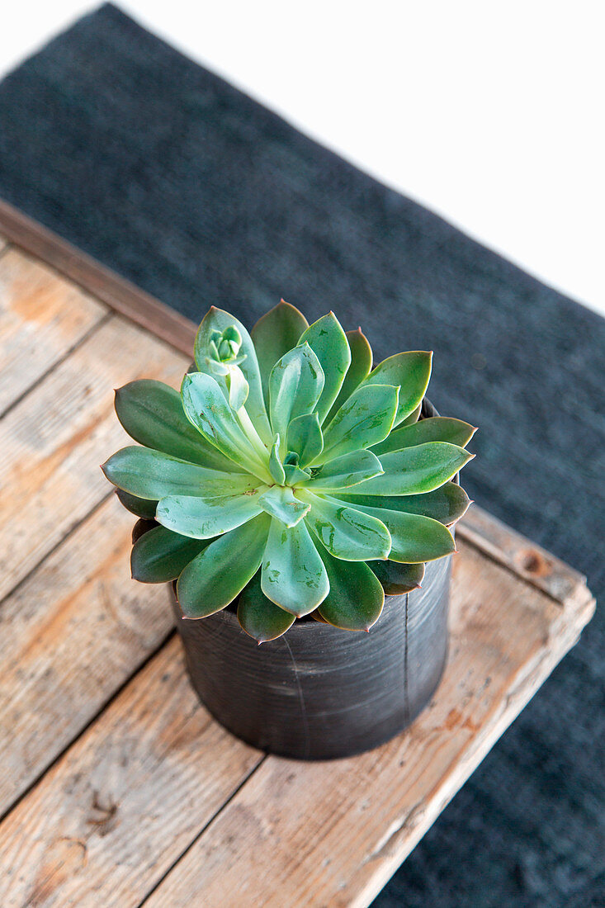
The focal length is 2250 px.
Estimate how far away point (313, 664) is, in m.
1.11
